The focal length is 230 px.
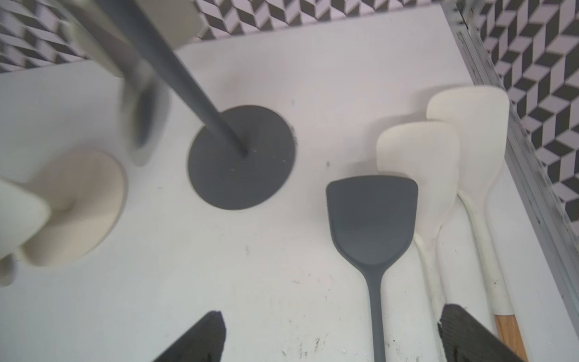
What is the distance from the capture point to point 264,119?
318 mm

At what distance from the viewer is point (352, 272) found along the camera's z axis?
24.1cm

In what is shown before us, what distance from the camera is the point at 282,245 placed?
0.261 m

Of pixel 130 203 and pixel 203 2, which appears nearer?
pixel 130 203

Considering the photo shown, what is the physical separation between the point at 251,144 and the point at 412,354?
0.276 m

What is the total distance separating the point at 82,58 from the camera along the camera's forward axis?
1.337ft

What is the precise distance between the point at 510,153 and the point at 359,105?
0.213m

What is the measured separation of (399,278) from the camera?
0.230 metres

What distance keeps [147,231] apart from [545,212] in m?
0.483

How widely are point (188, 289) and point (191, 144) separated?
0.169 meters

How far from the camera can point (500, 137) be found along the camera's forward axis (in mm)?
236

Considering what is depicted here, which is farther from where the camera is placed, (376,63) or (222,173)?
(376,63)

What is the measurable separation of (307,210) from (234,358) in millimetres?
156

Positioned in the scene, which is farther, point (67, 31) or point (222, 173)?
point (67, 31)

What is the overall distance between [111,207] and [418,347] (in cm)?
37.4

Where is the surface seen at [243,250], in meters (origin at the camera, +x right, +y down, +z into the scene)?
(-0.050, 0.074, 0.265)

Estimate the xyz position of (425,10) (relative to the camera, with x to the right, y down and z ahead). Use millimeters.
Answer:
(230, -268, 370)

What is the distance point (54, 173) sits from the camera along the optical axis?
1.093 feet

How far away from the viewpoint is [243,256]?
263mm

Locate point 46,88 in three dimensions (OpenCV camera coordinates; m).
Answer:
(-0.371, -0.133, 0.392)

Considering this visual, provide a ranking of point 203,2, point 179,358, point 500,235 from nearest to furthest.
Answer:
point 179,358
point 500,235
point 203,2

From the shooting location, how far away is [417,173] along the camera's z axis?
23.5cm

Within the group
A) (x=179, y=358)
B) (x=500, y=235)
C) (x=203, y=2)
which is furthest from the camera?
(x=203, y=2)
